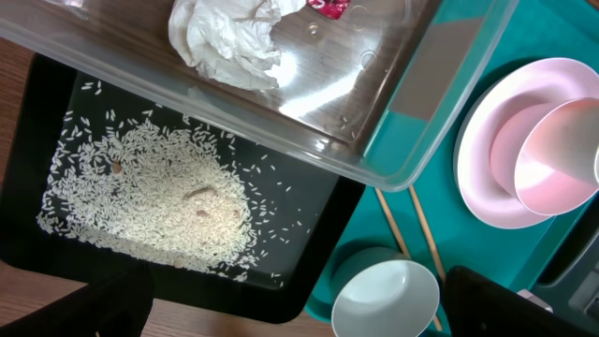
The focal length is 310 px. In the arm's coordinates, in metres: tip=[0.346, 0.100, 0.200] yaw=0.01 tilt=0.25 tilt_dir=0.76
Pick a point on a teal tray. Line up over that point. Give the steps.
Teal tray: at (549, 31)
Going straight down, the gripper lands at: (259, 145)
Offset right in the image ~ 0.297 m
Offset up in the image ~ 0.112 m
Image right, in the arm's axes = (cos(yaw), sin(yaw)) = (cos(0.01), sin(0.01)) = (1.000, 0.010)
Image up, in the arm's axes = (-sin(yaw), cos(yaw)) = (-0.010, 1.000)
Move = offset right * image right + offset up * image up = 0.297 * (1.000, 0.010) + 0.112 * (-0.010, 1.000) = (0.296, 0.115) m
Goal = tip + move = (0.346, 0.100) + (0.296, 0.115) = (0.642, 0.215) m
Distance to move = sqrt(0.296**2 + 0.115**2) = 0.318 m
Lined up before moving (within 0.02 m)? 0.318 >= 0.02, so no
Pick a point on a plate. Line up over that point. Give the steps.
Plate: at (554, 80)
Going straight down, the gripper lands at: (259, 145)
Offset right in the image ~ 0.299 m
Offset up in the image ~ 0.064 m
Image right, in the arm's axes = (cos(yaw), sin(yaw)) = (cos(0.01), sin(0.01)) = (1.000, 0.010)
Image up, in the arm's axes = (-sin(yaw), cos(yaw)) = (-0.010, 1.000)
Move = offset right * image right + offset up * image up = 0.299 * (1.000, 0.010) + 0.064 * (-0.010, 1.000) = (0.298, 0.067) m
Goal = tip + move = (0.346, 0.100) + (0.298, 0.067) = (0.644, 0.167) m
Distance to move = sqrt(0.298**2 + 0.067**2) = 0.305 m
Lined up before moving (within 0.02 m)? 0.305 >= 0.02, so no
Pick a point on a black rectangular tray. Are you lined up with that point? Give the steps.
Black rectangular tray: at (42, 253)
Going straight down, the gripper lands at: (259, 145)
Offset right in the image ~ -0.201 m
Offset up in the image ~ -0.095 m
Image right, in the arm's axes = (cos(yaw), sin(yaw)) = (cos(0.01), sin(0.01)) = (1.000, 0.010)
Image up, in the arm's axes = (-sin(yaw), cos(yaw)) = (-0.010, 1.000)
Move = offset right * image right + offset up * image up = -0.201 * (1.000, 0.010) + (-0.095) * (-0.010, 1.000) = (-0.200, -0.097) m
Goal = tip + move = (0.346, 0.100) + (-0.200, -0.097) = (0.146, 0.003) m
Distance to move = sqrt((-0.200)**2 + (-0.097)**2) = 0.222 m
Lined up (within 0.02 m)? 0.222 >= 0.02, so no
